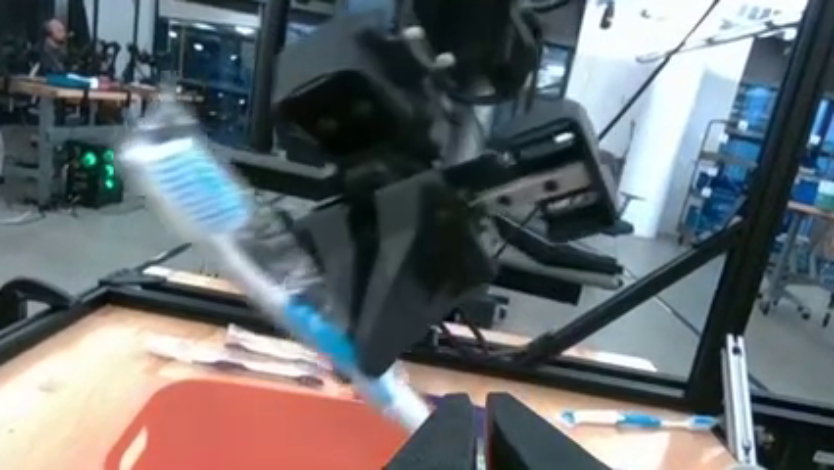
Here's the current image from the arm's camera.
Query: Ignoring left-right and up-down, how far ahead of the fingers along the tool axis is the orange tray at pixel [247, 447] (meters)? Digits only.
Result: 0.278
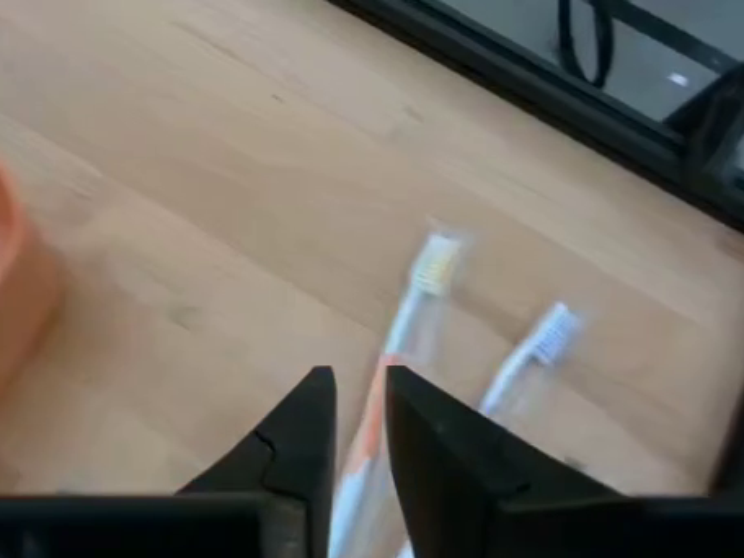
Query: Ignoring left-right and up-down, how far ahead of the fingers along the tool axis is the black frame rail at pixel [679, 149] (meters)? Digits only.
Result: 0.200
